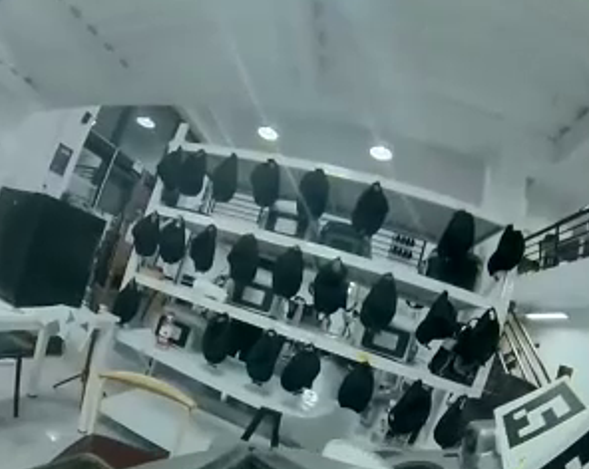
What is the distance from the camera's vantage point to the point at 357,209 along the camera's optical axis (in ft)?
4.793

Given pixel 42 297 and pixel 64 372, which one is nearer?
pixel 42 297

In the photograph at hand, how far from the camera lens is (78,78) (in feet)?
8.748

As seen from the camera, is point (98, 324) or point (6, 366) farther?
point (6, 366)

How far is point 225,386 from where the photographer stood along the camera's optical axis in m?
1.277

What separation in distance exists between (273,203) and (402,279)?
778 millimetres

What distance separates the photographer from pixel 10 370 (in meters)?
1.379

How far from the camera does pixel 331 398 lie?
57.54 inches

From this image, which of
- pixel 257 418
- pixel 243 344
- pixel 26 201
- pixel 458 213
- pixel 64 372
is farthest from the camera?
pixel 64 372

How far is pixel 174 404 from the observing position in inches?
67.69

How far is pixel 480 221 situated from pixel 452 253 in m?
0.252

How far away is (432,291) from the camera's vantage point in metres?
1.348

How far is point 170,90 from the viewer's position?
2.719 meters

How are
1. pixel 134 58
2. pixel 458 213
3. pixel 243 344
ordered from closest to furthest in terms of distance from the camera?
pixel 458 213, pixel 243 344, pixel 134 58

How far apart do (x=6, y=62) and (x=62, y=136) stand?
1343mm

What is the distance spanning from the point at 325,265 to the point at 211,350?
0.676 meters

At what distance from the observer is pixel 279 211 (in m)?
1.655

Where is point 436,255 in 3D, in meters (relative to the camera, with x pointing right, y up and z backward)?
(0.705, -0.084, -1.464)

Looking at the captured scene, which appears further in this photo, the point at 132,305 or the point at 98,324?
the point at 132,305

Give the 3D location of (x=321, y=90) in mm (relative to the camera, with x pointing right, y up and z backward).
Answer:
(231, 1154, -2406)

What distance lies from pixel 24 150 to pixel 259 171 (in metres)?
3.691

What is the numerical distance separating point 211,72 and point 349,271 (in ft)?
6.762

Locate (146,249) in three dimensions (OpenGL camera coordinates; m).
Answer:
(-0.794, -0.059, -1.502)
